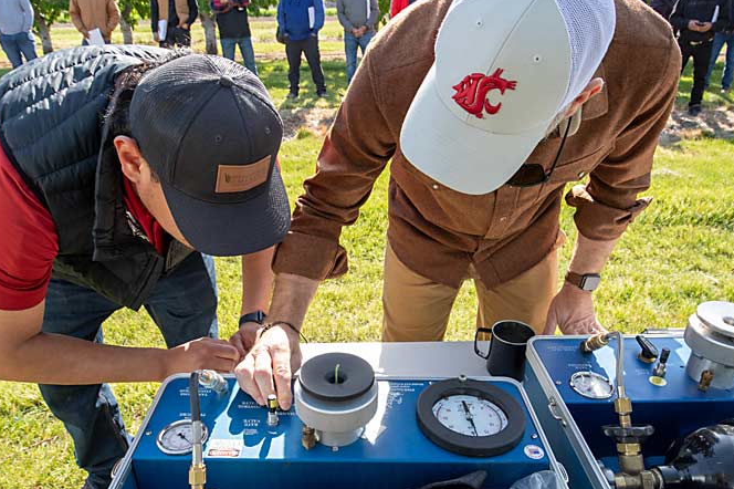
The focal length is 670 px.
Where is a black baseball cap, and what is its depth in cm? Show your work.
Position in the image: (213, 153)
Edges: (176, 60), (253, 250)
Size in pixels = √((253 − 176)² + (250 − 60)²) = 205 px
True size ≈ 28.4 cm
Depth = focal length × true size ÷ size in pixels = 670 × 28.4 ÷ 205 = 92.8 cm
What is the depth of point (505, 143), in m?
0.937
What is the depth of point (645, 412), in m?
1.030
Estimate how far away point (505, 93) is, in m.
0.882
